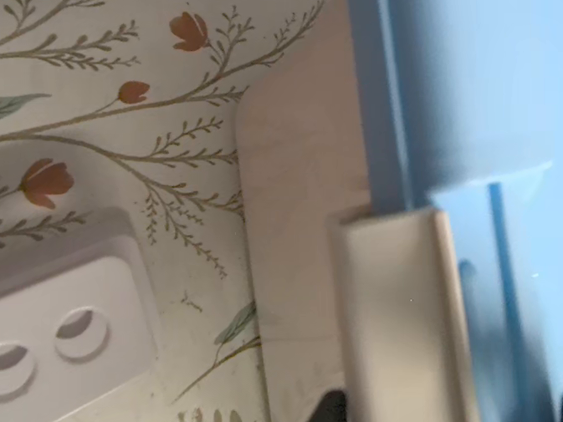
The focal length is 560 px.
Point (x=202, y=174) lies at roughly 25.5cm from the camera.
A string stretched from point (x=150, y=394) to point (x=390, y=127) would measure 18.7cm.
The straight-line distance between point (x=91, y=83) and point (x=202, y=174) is 5.2cm.
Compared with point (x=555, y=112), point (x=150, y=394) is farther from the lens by 15.6cm.
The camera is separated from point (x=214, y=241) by 25.7cm.
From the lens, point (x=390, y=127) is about 9.0cm away.
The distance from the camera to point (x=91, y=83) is 24.0cm.
